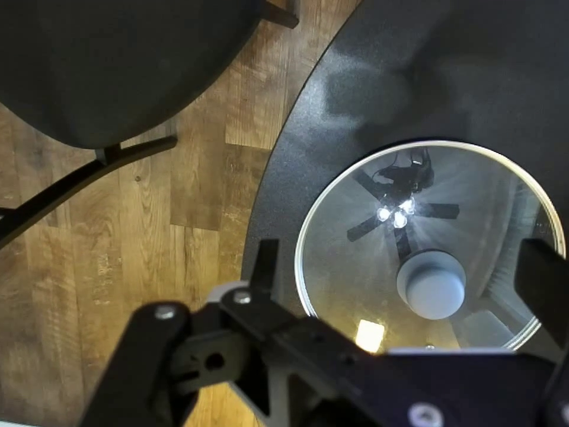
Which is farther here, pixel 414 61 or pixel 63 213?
pixel 63 213

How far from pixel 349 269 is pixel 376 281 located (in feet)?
0.102

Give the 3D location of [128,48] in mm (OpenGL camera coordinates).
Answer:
(-238, 253, -690)

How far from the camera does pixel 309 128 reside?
1.359ft

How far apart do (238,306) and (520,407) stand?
67 millimetres

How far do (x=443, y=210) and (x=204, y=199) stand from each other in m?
0.982

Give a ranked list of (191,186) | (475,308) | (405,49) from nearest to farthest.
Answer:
(405,49) < (475,308) < (191,186)

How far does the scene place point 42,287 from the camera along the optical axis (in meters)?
1.504

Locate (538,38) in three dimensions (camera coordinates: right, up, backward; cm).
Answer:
(21.8, 15.0, -35.8)

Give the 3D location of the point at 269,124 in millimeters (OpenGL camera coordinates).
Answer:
(-41, 246, -1215)

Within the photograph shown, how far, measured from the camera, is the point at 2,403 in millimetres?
1703

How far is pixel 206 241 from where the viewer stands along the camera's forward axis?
1.359m

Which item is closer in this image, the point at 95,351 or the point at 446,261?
the point at 446,261

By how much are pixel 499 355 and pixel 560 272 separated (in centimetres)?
5.1

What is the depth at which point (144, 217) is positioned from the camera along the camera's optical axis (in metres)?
1.366

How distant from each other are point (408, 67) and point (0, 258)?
5.047ft

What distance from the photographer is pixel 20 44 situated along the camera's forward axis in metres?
0.696

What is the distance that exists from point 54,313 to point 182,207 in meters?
0.614

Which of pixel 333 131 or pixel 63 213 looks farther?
pixel 63 213

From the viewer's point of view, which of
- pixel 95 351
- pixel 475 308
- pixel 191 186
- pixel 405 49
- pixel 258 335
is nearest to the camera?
pixel 258 335

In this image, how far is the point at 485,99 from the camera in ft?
1.247

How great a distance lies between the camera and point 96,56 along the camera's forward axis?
0.695 m

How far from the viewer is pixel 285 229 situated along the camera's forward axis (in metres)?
0.449
